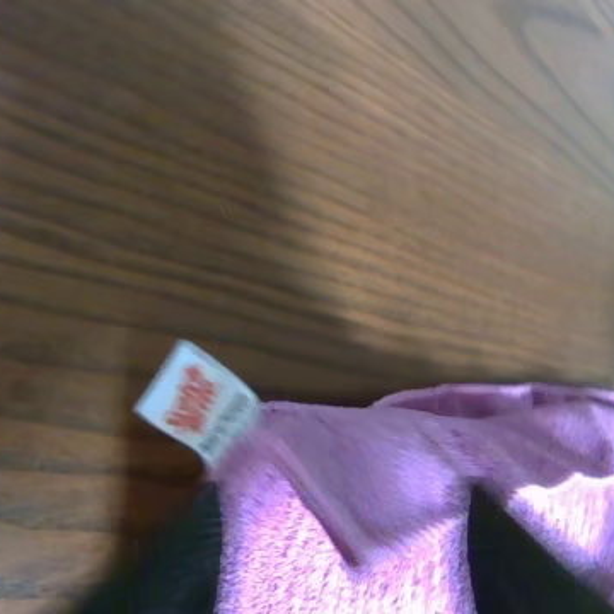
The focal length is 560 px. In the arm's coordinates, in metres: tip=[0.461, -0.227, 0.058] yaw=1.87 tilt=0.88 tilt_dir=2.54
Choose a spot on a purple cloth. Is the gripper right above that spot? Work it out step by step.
Purple cloth: pixel (347, 480)
Going straight down, the gripper lands at: (159, 447)
Offset right in the image ≈ 0.045 m
Offset up in the image ≈ -0.012 m
Image right, in the arm's axes = (cos(yaw), sin(yaw)) = (cos(1.87), sin(1.87)) = (-0.295, 0.956)
Image up, in the arm's axes = (-sin(yaw), cos(yaw)) = (-0.956, -0.295)
Move = offset right · image right + offset up · image up = 0.045 · (-0.295, 0.956) + (-0.012) · (-0.956, -0.295) = (-0.002, 0.047) m
Goal = tip + move = (0.461, -0.227) + (-0.002, 0.047) = (0.459, -0.180) m
Distance to move = √((-0.002)² + 0.047²) = 0.047 m
Lined up (within 0.02 m)? 0.047 ≥ 0.02, so no
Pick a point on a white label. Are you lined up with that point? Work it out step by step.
White label: pixel (198, 401)
Going straight down, the gripper lands at: (159, 447)
Offset right in the image ≈ 0.011 m
Offset up in the image ≈ 0.010 m
Image right, in the arm's axes = (cos(yaw), sin(yaw)) = (cos(1.87), sin(1.87)) = (-0.295, 0.956)
Image up, in the arm's axes = (-sin(yaw), cos(yaw)) = (-0.956, -0.295)
Move = offset right · image right + offset up · image up = 0.011 · (-0.295, 0.956) + 0.010 · (-0.956, -0.295) = (-0.013, 0.008) m
Goal = tip + move = (0.461, -0.227) + (-0.013, 0.008) = (0.448, -0.219) m
Distance to move = √((-0.013)² + 0.008²) = 0.015 m
Lined up (within 0.02 m)? 0.015 < 0.02, so yes
